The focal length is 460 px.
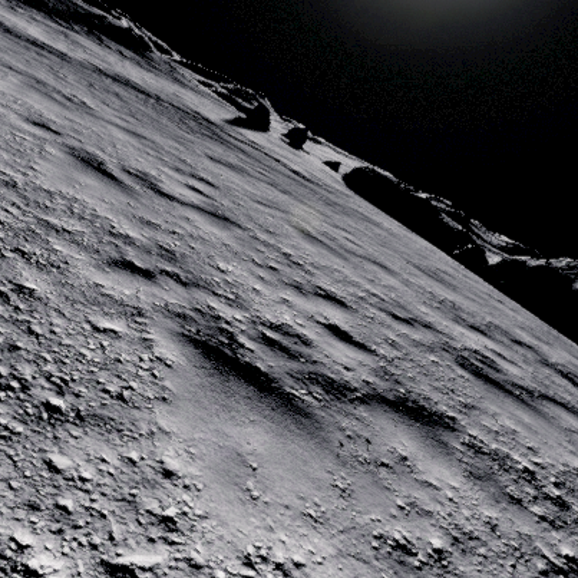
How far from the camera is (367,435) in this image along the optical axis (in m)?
3.35

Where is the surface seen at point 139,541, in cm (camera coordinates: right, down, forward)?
(-59, 99, 172)

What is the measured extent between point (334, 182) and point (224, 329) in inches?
747

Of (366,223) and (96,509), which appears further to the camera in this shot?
(366,223)

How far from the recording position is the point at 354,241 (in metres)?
10.7

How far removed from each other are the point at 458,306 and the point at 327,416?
23.9ft

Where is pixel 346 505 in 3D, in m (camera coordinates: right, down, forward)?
(0.32, 1.22, 2.53)

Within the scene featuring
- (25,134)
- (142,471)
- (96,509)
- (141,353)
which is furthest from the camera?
(25,134)

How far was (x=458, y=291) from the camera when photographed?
11.5 m

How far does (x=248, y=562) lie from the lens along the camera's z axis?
1884 millimetres

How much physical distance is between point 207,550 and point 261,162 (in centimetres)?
1462

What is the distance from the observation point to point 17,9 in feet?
74.4

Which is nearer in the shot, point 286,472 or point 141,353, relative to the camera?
point 286,472

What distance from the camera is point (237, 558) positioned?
187 centimetres

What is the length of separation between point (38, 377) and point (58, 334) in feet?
1.40

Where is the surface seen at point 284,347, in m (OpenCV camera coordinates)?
(-0.05, 0.52, 3.98)

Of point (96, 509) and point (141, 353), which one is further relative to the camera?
point (141, 353)

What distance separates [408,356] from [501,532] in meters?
2.48

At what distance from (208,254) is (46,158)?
7.50 feet

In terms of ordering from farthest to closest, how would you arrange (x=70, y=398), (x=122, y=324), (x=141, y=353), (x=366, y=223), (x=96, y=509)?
(x=366, y=223), (x=122, y=324), (x=141, y=353), (x=70, y=398), (x=96, y=509)

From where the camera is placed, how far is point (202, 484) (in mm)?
2144

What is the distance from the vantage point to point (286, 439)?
2.80 metres

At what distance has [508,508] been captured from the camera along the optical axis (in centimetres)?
339
